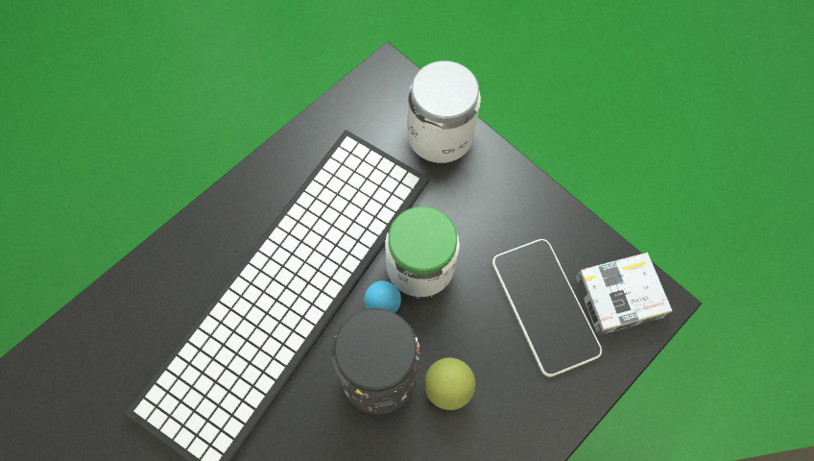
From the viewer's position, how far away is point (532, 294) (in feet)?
2.81

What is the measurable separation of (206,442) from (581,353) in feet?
1.42

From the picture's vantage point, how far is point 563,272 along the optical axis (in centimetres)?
86.8

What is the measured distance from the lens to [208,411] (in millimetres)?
791

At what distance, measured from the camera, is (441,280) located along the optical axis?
0.81m

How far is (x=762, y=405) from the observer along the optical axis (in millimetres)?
1585

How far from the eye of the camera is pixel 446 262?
2.542ft

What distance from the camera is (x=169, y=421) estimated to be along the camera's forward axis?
30.96 inches

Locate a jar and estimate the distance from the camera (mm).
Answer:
(376,360), 683 mm

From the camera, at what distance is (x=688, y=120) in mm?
1860

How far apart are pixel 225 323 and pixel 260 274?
0.231 ft

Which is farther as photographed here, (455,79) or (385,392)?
(455,79)

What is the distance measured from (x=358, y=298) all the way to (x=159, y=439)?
0.886 feet

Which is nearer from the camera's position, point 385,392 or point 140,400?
point 385,392

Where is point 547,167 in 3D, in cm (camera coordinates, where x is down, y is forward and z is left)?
(-15.9, 180.3, -35.5)

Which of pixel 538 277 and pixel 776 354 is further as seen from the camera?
pixel 776 354

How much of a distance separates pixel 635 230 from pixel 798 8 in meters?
0.87

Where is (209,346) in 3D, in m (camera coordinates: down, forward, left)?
(0.133, 0.818, 0.226)
